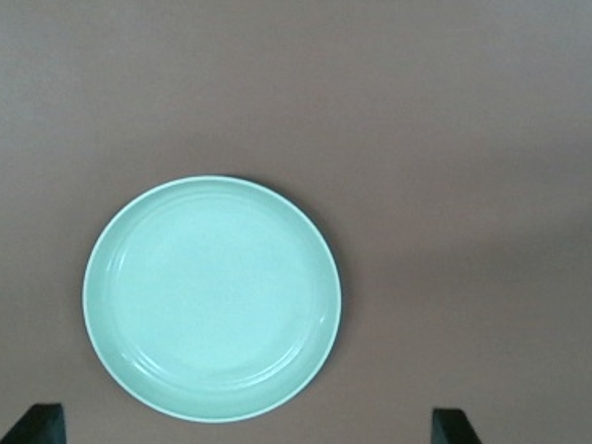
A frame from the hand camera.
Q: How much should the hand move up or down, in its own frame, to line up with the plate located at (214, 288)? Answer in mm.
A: down by 53 mm
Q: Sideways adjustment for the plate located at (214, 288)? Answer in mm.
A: left by 50 mm
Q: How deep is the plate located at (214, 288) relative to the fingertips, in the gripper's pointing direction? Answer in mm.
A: 329 mm
